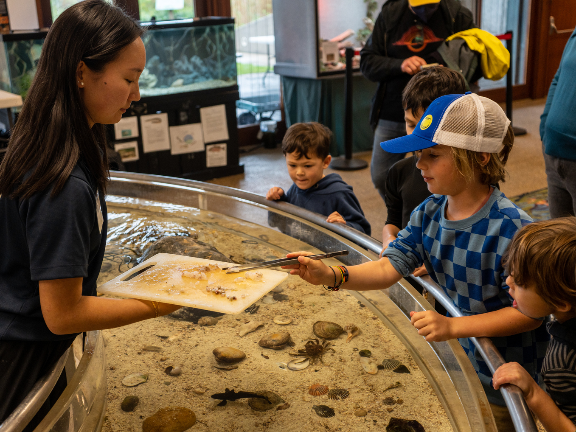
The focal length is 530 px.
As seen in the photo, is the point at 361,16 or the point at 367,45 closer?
the point at 367,45

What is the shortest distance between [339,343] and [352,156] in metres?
4.89

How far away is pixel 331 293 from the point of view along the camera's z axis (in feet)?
5.98

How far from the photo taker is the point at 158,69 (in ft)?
16.4

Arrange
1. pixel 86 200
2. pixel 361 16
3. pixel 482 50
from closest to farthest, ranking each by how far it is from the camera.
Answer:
pixel 86 200 → pixel 482 50 → pixel 361 16

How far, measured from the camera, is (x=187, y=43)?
16.6 ft

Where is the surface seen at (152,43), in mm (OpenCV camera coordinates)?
(-1253, -1592, 4874)

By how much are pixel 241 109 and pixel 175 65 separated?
1.85m

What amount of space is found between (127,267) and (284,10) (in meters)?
4.82

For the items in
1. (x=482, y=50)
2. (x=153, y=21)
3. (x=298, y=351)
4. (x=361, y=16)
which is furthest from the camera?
(x=361, y=16)

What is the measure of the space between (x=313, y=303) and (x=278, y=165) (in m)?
4.32

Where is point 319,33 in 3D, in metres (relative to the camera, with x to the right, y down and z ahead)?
(0.35, -2.03, 5.88)

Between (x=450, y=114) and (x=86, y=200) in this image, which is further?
(x=450, y=114)

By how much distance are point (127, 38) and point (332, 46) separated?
200 inches

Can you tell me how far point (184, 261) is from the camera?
4.81ft

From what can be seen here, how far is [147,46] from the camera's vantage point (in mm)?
4851

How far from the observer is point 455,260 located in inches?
53.1

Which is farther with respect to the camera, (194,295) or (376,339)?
(376,339)

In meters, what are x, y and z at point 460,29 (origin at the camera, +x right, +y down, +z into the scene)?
(0.99, -1.07, 3.03)

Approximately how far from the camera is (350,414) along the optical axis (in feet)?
4.23

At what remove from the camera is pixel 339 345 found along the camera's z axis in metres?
1.55

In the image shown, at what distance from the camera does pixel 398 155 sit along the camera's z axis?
3157 mm

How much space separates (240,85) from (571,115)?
4.92 m
